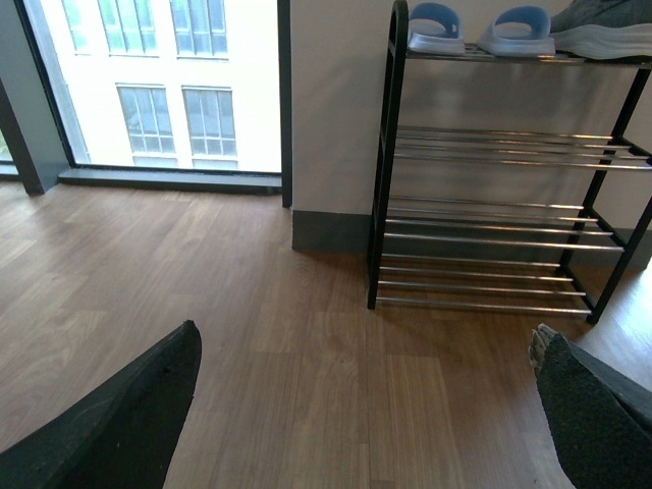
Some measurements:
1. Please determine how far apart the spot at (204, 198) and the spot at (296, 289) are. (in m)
0.594 m.
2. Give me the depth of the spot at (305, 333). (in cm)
82.4 cm.
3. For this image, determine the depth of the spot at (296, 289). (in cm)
94.5 cm.
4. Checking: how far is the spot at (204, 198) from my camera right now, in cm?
135.5 cm.
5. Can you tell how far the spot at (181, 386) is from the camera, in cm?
8.8 cm.
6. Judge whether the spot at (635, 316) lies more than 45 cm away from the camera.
Yes.
